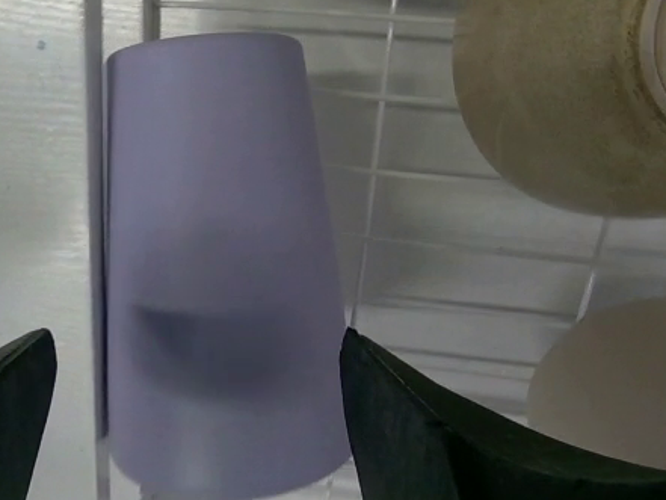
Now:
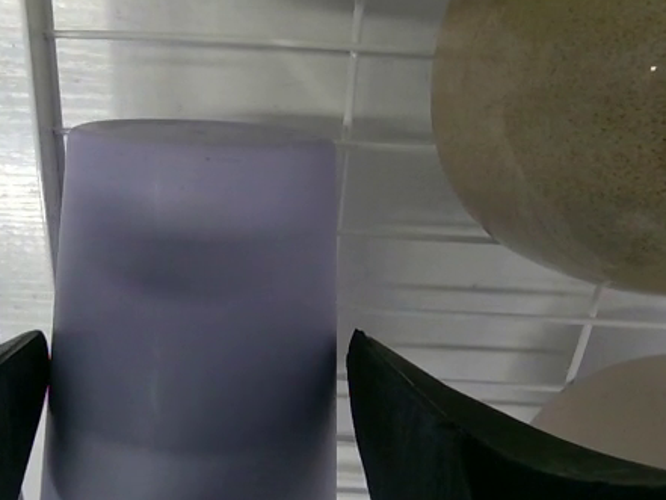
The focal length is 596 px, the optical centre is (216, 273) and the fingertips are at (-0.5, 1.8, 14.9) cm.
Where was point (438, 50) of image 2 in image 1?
[456, 15]
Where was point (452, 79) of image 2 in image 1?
[466, 39]
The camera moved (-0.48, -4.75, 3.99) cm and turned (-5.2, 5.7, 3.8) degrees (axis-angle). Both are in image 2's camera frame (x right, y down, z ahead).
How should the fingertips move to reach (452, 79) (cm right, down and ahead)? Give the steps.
In image 1: (466, 39)
Lens distortion: small
Without the rotation = (466, 39) rotated by (5.2, -5.7, -3.8) degrees = (390, -31)
Disparity in y = -31 − 79 = -110 px
Pixels from centre = -31 − 273 = -304 px
Depth = (focal length × move down − pixels from centre × move ahead) ÷ disparity = (596 × (-4.75) − (-304) × 3.99) ÷ (-110) = (-2831 − (-1212.96)) ÷ (-110) = -1618.04 ÷ (-110) = 14.7 cm
Right of the camera = (x − centre x) × depth ÷ focal length = (452 − 216) × 14.7 ÷ 596 = 5.8 cm
Down from the camera = (y − centre y) × depth ÷ focal length = (79 − 273) × 14.7 ÷ 596 = -4.8 cm
Offset = (right, down, depth) − fingertips = (5.8, -4.8, 14.7) − (-0.5, 1.8, 14.9) = (6.3, -6.6, -0.2) cm
Between the fingers? no
